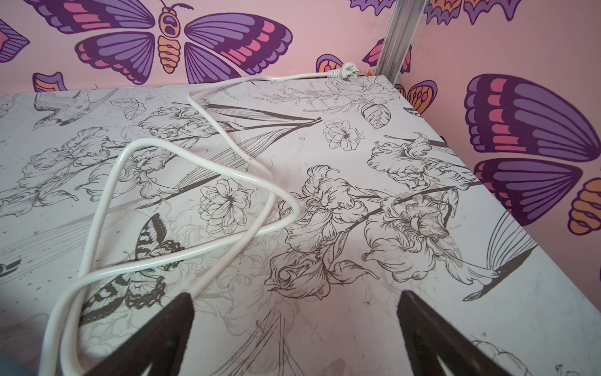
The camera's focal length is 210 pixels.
Q1. which one is more distant pixel x=290, y=289 or pixel x=451, y=111
A1. pixel x=451, y=111

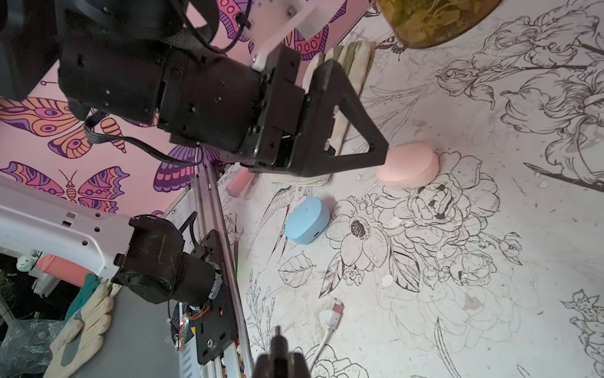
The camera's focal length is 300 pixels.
Q2. which one is more distant pixel x=492, y=299 or pixel x=286, y=226
A2. pixel x=286, y=226

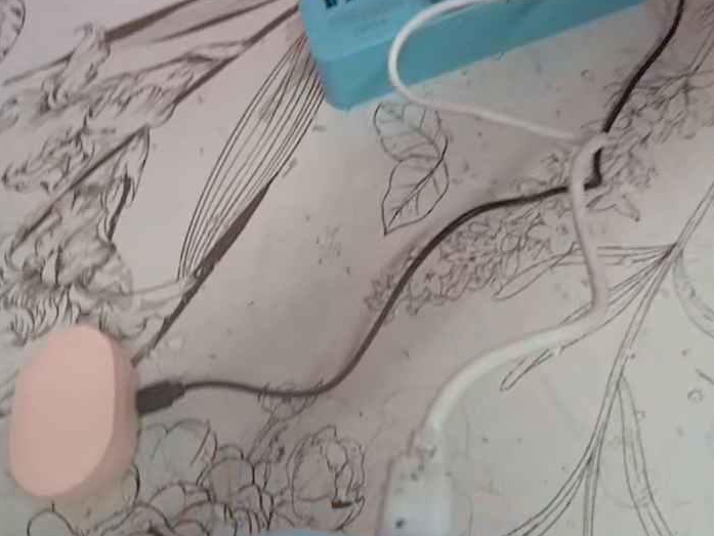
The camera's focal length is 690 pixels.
Q3. which one is more distant pixel x=533, y=242 or pixel x=2, y=186
A3. pixel x=2, y=186

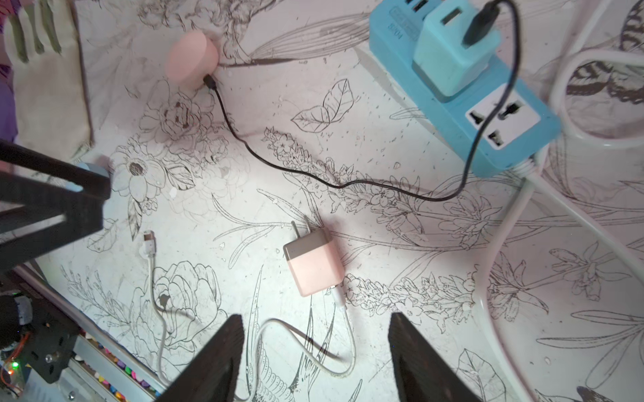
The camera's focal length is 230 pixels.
Q4. which one is more distant pixel x=515, y=193 or pixel x=46, y=77
A4. pixel x=46, y=77

